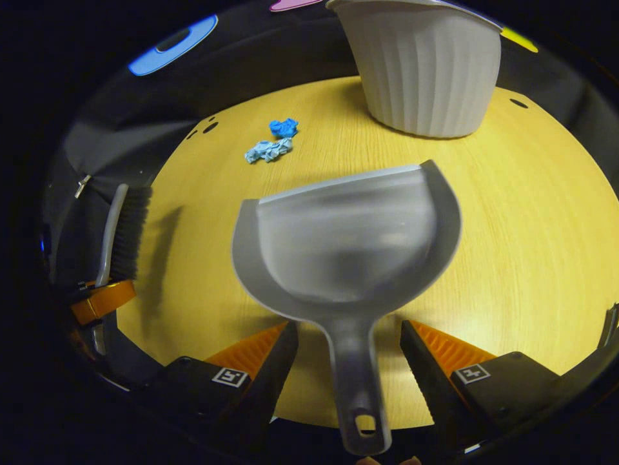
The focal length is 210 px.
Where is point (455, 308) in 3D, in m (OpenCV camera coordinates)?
(0.116, 0.071, 0.127)

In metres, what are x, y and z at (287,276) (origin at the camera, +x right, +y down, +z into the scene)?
(-0.021, 0.045, 0.186)

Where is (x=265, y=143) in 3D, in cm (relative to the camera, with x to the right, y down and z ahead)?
(-7.0, -14.7, 27.6)

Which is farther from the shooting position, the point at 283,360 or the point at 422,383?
the point at 283,360

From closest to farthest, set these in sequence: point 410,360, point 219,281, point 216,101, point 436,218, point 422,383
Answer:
point 422,383
point 410,360
point 436,218
point 219,281
point 216,101

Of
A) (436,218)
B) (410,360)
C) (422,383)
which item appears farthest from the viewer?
(436,218)

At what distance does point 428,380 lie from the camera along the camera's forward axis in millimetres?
66

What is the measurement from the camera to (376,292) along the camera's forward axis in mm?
153

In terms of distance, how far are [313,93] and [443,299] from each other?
0.48m

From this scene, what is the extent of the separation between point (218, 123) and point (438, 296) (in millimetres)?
613

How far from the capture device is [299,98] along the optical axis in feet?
1.21

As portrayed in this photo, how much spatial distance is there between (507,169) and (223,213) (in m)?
0.38

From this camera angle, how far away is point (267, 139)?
312mm

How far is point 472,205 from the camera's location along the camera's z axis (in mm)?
157

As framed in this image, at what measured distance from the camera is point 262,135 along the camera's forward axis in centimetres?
32.7

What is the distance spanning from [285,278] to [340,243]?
0.204ft

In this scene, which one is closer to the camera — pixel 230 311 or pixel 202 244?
pixel 230 311

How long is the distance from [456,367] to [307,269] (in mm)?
146

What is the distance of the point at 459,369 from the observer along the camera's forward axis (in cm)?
5.6

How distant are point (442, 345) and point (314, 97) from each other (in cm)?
49.1

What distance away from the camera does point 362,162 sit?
22.8cm

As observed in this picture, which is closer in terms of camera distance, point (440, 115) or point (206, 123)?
point (440, 115)

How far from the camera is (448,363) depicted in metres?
0.07
